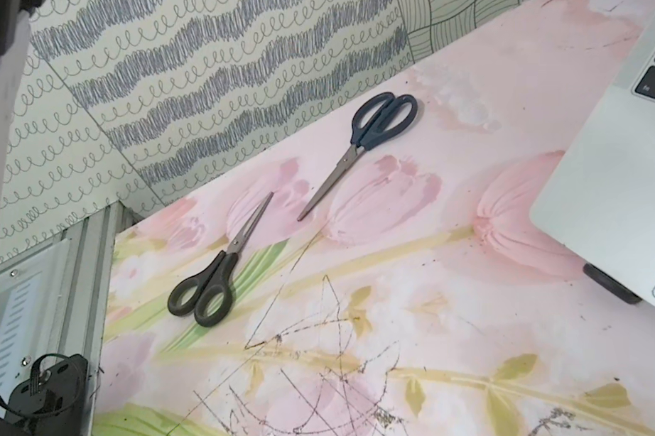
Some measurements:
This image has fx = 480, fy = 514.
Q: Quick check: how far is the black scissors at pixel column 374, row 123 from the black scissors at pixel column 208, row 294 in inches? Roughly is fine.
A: 8 inches
